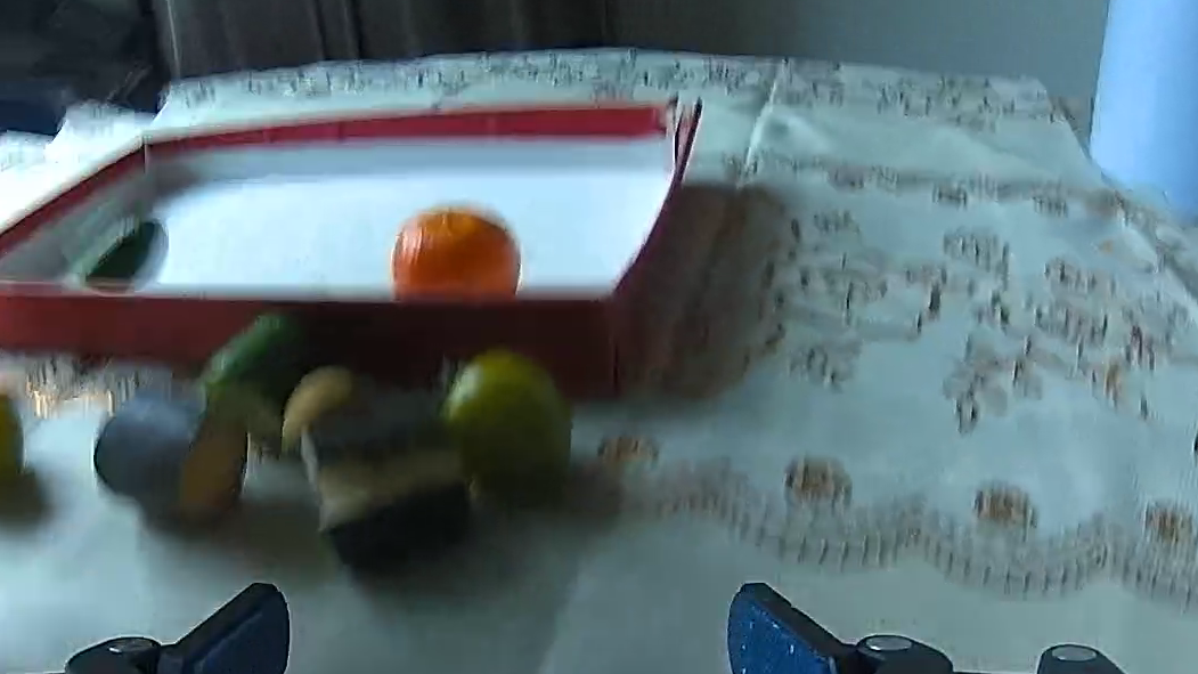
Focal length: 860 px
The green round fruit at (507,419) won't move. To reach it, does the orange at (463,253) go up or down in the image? down
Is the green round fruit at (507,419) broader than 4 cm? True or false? false
